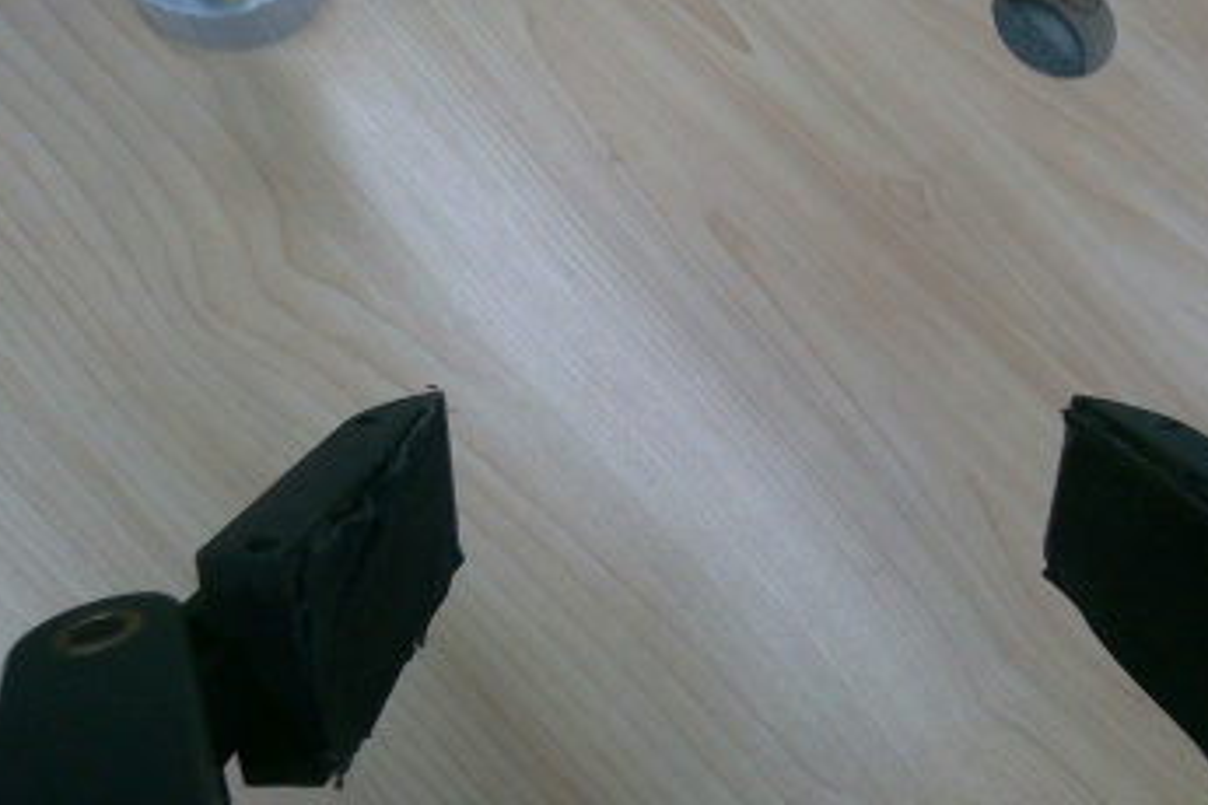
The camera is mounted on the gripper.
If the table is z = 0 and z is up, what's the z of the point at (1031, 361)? ~0.0 inches
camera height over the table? ~8.8 inches
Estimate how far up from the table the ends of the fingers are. ~4.5 inches
